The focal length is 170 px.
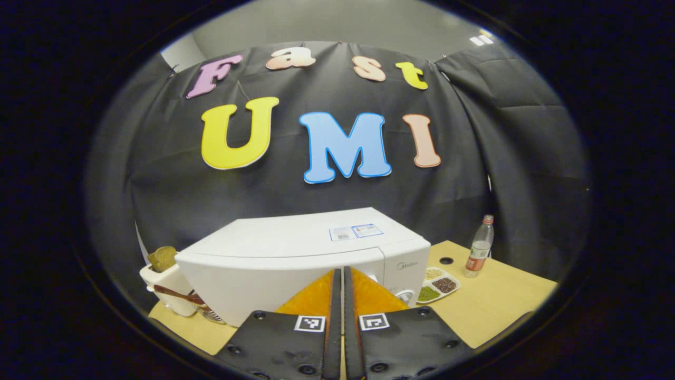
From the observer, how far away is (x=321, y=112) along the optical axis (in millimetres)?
602

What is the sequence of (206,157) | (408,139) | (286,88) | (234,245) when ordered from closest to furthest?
(234,245)
(206,157)
(286,88)
(408,139)

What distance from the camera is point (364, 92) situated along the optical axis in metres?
0.65

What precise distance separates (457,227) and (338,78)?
1.05 m

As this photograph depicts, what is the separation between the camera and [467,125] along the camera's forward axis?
2.417 feet

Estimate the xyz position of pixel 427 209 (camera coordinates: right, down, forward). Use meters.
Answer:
(0.421, 0.083, 0.701)

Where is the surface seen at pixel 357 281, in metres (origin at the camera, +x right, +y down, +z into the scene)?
(0.016, 0.081, 0.120)

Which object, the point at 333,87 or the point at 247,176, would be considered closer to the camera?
the point at 247,176

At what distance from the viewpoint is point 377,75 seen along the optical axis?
0.67 meters

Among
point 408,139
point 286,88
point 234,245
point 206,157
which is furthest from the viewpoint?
point 408,139

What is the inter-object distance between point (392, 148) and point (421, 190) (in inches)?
10.03

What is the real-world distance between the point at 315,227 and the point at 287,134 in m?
0.43

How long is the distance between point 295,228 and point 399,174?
1.699 feet

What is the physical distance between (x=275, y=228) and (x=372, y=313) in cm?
31.9

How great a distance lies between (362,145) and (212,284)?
26.41 inches

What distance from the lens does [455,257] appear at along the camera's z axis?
50.1 centimetres

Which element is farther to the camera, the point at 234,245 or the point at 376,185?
the point at 376,185

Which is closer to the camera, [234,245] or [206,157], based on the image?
[234,245]

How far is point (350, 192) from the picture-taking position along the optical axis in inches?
24.95

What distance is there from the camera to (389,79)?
69.2 centimetres

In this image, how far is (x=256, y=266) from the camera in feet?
0.60

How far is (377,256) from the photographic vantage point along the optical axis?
20.5 cm

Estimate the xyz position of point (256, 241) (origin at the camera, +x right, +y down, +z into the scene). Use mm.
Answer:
(-149, 99, 272)
